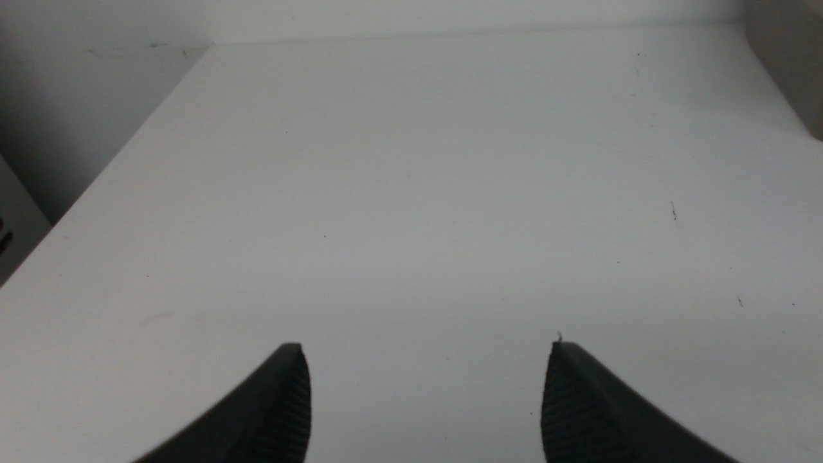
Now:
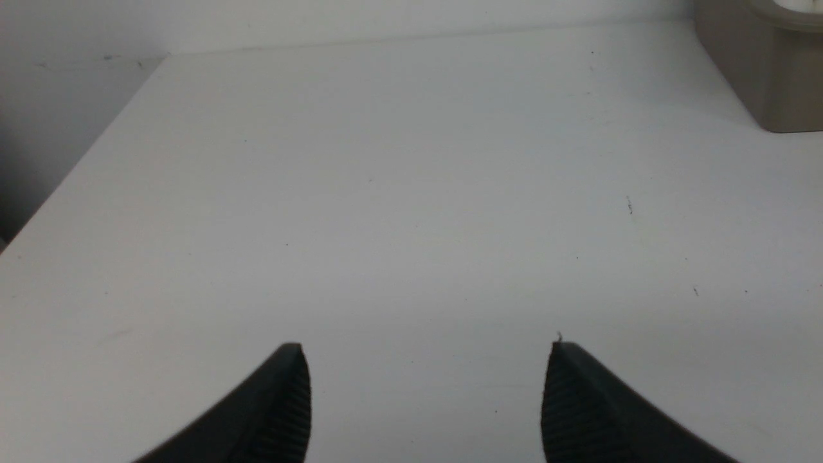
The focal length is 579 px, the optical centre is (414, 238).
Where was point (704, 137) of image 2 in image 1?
[752, 144]
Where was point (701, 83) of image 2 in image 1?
[751, 88]
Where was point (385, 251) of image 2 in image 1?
[419, 246]
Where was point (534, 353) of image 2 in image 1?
hidden
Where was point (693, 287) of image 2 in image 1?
[736, 297]
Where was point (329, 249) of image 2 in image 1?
[363, 241]
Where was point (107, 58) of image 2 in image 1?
[153, 45]
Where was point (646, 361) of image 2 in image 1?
[684, 370]
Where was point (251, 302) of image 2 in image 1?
[284, 291]
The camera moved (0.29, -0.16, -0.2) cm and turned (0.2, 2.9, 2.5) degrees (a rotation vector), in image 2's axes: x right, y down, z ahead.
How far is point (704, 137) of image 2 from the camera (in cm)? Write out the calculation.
Match in image 1: (752, 144)
Lens distortion: small
Without the rotation = (752, 144) rotated by (-0.2, -2.9, -2.5) degrees = (709, 135)
Disparity in x = 709 - 704 = 5 px, too small to triangulate
Depth by eye ~ 38.5 cm
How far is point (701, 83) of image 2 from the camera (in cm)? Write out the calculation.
Match in image 1: (751, 88)
Lens distortion: small
Without the rotation = (751, 88) rotated by (-0.2, -2.9, -2.5) degrees = (706, 81)
Disparity in x = 706 - 701 = 5 px, too small to triangulate
Depth by eye ~ 43.8 cm
